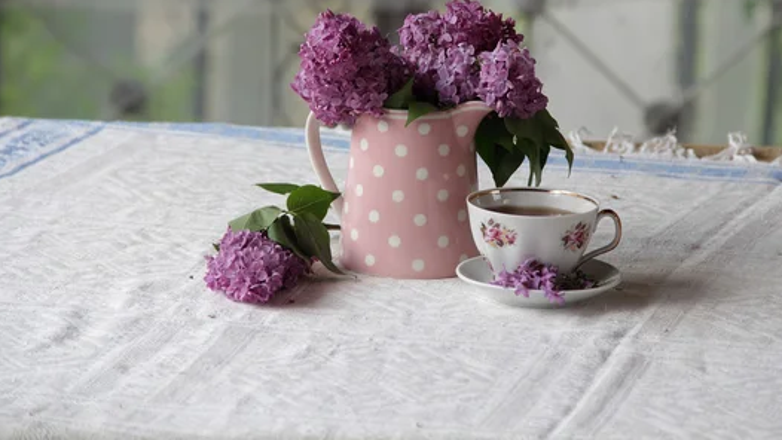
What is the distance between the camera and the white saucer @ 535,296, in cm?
170.8 cm
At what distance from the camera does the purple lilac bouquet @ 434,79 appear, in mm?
1801 mm
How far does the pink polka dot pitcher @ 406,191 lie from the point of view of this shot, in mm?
1805 mm
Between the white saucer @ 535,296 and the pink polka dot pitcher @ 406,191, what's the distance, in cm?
16.6 cm
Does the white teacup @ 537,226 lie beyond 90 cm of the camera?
yes
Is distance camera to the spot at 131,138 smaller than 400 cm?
yes
